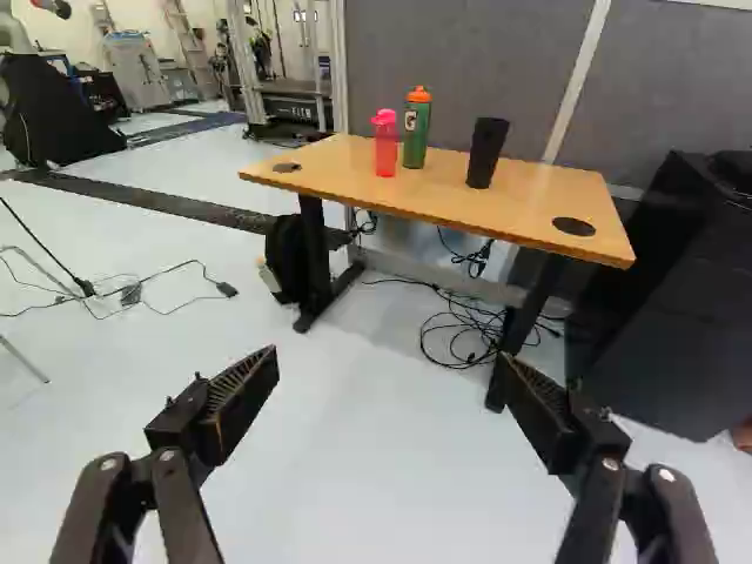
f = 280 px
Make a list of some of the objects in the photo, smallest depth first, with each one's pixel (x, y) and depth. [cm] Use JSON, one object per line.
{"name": "black tumbler", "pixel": [489, 136], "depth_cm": 71.6}
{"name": "pink water bottle", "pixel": [384, 120], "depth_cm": 75.8}
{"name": "green Gatorade bottle", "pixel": [418, 101], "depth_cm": 80.3}
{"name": "black backpack", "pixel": [286, 255], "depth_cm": 124.5}
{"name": "black cable", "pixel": [463, 315], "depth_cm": 139.3}
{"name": "black cable", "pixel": [477, 261], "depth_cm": 142.5}
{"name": "black cable", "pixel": [136, 286], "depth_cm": 150.0}
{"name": "black cable", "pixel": [369, 227], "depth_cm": 161.5}

